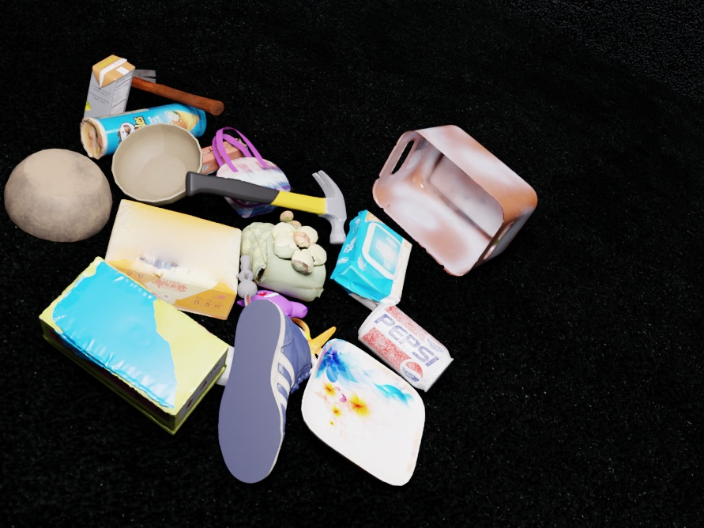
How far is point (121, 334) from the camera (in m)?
0.897
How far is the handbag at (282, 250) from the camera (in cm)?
114.7
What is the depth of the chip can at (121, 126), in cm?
130.4
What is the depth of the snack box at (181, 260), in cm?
109.2
